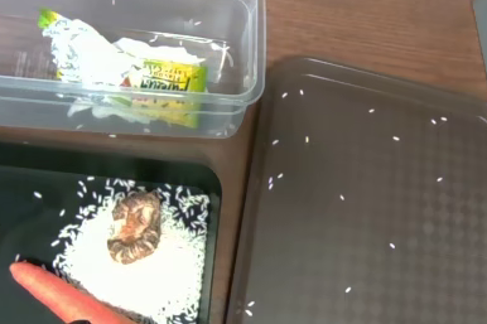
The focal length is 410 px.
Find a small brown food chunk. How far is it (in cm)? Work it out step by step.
Position in the image: (133, 242)
Edge pixels: (133, 194), (133, 261)
Size in the image = 261 - 194 = 67 px
Physical size: about 5.8 cm
Depth = focal length * physical size / size in the image = 410 * 5.8 / 67 = 35.5 cm
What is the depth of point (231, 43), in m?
0.43
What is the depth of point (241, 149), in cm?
40.7
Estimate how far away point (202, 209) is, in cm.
38.0
